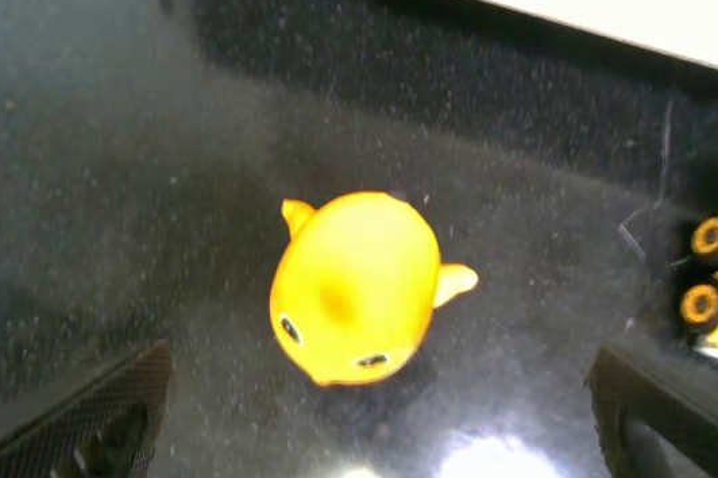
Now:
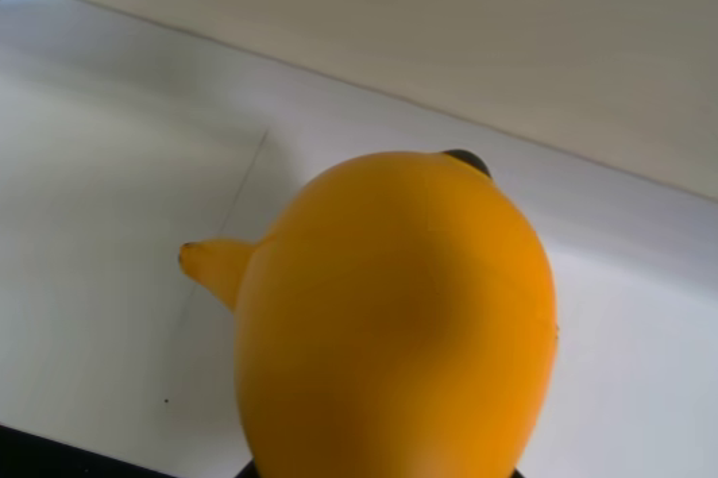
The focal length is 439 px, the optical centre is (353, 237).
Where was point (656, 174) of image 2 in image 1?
out of view
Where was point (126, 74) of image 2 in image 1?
out of view
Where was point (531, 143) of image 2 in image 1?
out of view
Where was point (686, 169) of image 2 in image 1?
out of view
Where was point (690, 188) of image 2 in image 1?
out of view
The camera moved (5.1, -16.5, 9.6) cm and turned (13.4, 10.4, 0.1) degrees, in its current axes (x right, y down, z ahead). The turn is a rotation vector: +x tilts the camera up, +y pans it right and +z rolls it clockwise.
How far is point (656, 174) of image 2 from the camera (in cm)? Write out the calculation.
In image 1: out of view, so can't triangulate
Depth by eye ~ 22.6 cm
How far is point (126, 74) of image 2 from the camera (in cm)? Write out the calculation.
In image 1: out of view, so can't triangulate
Depth by eye ~ 21.3 cm
